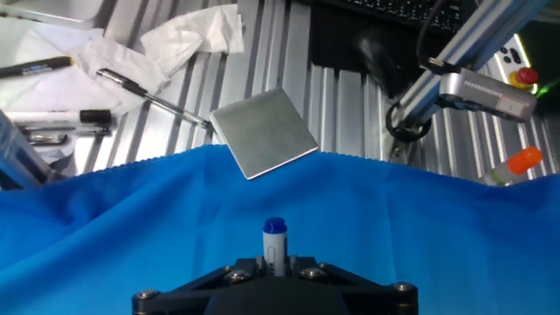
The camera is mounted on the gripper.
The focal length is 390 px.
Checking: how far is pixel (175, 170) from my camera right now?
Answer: 43.2 centimetres
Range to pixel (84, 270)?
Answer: 38.3 centimetres
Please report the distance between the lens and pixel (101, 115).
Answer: 44.9 centimetres
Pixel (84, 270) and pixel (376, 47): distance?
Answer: 44.3 centimetres
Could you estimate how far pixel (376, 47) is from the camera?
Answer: 54.6 centimetres
